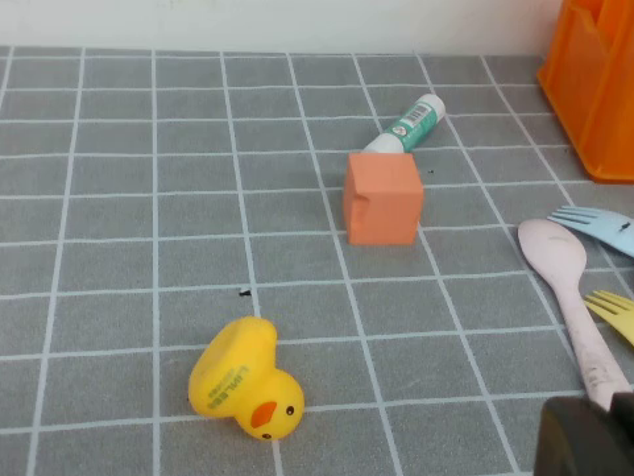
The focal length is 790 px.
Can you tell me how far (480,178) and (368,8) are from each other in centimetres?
18.3

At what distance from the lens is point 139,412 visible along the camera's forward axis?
0.346 meters

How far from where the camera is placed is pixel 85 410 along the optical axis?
34.4 cm

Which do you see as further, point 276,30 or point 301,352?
point 276,30

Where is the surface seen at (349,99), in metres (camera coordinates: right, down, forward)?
(0.024, -0.100, 0.576)

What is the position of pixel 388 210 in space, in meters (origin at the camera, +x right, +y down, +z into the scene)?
(0.039, -0.015, 0.434)

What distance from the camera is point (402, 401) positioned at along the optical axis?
0.364 meters

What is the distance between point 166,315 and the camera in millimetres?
393

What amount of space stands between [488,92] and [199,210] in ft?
0.838

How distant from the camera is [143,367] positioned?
14.43 inches

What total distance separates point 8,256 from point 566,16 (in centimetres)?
39.9

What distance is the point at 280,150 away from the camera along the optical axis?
0.517 meters

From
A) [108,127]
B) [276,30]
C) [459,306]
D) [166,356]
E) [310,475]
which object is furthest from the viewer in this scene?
[276,30]

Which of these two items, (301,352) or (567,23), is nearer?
(301,352)

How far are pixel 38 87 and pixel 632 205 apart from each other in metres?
0.399

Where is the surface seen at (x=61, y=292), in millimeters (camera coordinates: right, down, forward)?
(-129, 27, 400)

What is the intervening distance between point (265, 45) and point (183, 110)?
11.1cm

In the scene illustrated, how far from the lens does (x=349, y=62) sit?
2.032 feet

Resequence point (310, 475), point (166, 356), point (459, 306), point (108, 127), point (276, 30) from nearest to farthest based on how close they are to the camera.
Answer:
1. point (310, 475)
2. point (166, 356)
3. point (459, 306)
4. point (108, 127)
5. point (276, 30)

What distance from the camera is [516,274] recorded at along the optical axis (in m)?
0.440

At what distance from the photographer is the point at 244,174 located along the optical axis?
493 millimetres

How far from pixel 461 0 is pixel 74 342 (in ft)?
1.327

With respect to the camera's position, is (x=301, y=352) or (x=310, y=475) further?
(x=301, y=352)
